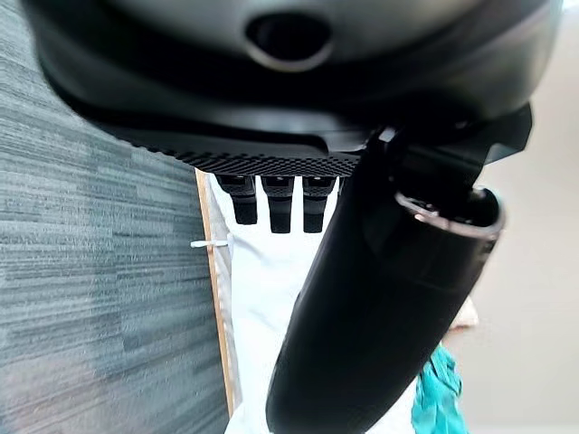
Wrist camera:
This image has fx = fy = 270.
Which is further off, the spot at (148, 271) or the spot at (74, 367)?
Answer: The spot at (148, 271).
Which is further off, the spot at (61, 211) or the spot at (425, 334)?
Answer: The spot at (61, 211).
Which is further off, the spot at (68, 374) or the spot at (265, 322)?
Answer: The spot at (68, 374).
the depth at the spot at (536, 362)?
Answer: 22.3 inches.
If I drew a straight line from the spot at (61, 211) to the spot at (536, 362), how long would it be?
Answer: 41.9 inches.
